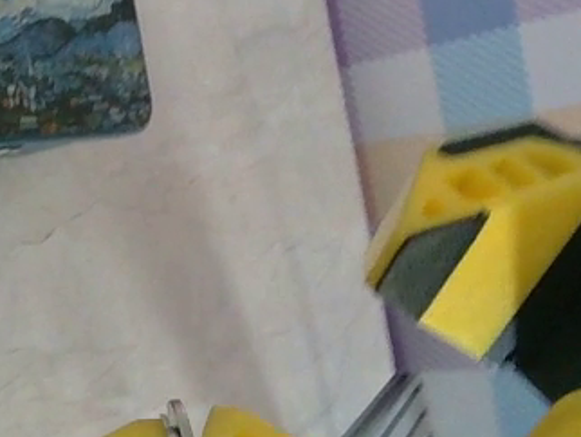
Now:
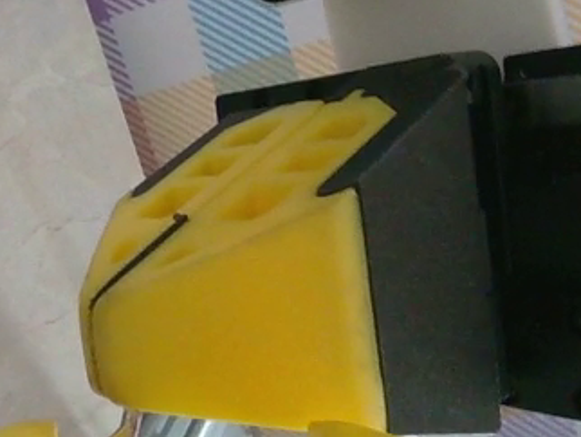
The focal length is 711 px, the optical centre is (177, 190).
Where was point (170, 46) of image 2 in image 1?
[406, 97]
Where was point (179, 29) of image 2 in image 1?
[418, 82]
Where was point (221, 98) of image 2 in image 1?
moved
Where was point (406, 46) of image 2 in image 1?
out of view
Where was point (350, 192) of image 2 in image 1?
moved
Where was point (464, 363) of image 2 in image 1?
out of view
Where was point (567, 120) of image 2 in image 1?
out of view
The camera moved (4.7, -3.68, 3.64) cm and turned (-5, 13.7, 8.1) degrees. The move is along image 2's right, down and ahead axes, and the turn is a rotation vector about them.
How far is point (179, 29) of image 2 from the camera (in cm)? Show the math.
In image 1: (418, 82)
Lens distortion: small
With the camera's turn undone = (418, 82) rotated by (5, -13.7, -8.1) degrees = (222, 4)
Disparity in x = 222 - 179 = 43 px
Pixels from centre = 222 - 177 = 45 px
Depth = (focal length · move right - pixels from centre · move ahead) / disparity = (711 · 4.7 - 45 · 3.64) / 43 = (3341.7 - 163.8) / 43 = 3177.9 / 43 = 73.9 cm
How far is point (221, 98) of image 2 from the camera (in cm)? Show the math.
In image 1: it moved, so can't triangulate
Depth ≈ 17.6 cm
